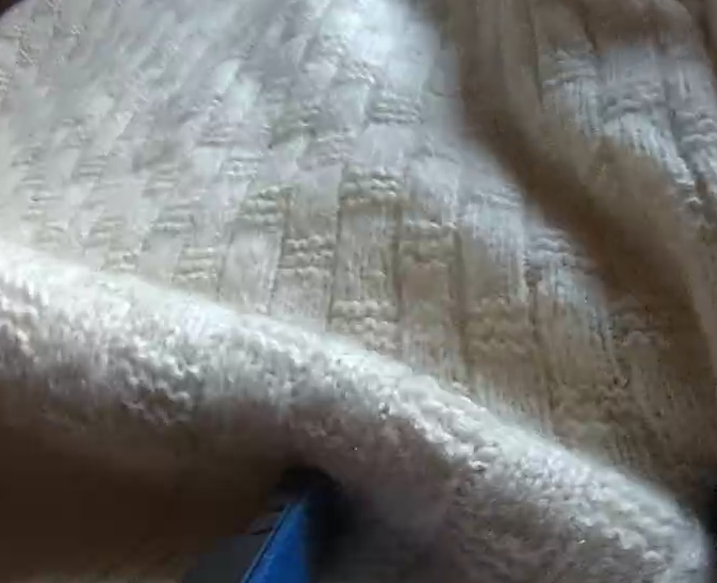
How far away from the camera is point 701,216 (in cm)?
11.7

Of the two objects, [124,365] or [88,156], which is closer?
[124,365]

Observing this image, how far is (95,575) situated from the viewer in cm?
11.9

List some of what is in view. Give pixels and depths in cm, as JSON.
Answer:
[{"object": "cream sweater", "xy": [331, 144], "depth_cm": 18.0}]

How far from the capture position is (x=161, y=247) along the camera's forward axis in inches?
6.83

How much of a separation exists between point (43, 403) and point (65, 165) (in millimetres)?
137

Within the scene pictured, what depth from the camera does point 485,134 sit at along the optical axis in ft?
0.554

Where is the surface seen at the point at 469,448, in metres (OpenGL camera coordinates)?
(0.017, -0.025, -0.100)

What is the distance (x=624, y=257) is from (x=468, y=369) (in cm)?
4.1

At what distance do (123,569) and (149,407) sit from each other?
0.123 ft

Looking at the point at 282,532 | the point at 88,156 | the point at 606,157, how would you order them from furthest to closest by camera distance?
the point at 88,156 → the point at 606,157 → the point at 282,532

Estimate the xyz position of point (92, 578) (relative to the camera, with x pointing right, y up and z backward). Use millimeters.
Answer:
(-58, -57, -119)

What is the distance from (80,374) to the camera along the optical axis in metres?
0.111

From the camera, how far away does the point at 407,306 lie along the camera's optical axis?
139 mm

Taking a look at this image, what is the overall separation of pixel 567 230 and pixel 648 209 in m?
0.020

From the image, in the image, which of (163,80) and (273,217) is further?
(163,80)

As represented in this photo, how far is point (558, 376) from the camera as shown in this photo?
0.120 metres

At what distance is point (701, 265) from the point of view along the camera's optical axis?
114mm
